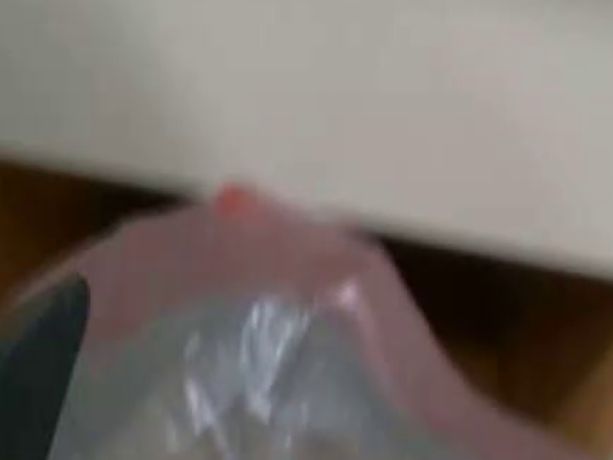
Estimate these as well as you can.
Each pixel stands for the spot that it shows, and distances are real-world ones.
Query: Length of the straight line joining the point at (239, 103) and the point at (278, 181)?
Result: 36 mm
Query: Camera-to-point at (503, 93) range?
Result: 320 mm
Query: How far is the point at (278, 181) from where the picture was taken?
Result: 346 mm
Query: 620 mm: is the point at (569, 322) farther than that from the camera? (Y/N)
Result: N
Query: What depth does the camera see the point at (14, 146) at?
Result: 345 mm
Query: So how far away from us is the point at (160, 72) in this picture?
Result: 324 mm
